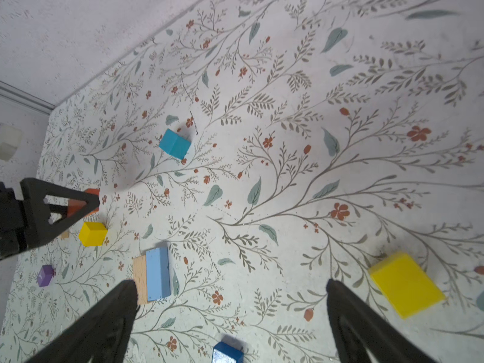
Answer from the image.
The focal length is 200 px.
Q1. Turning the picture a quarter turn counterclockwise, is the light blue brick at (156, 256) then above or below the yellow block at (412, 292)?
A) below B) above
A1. A)

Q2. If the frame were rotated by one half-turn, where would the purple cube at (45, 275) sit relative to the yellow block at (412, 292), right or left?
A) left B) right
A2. B)

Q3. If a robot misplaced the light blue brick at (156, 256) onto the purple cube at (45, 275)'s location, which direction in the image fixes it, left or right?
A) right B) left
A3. A)

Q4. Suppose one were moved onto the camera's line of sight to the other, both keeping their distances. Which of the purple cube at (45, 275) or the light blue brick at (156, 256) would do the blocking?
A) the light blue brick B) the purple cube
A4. A)

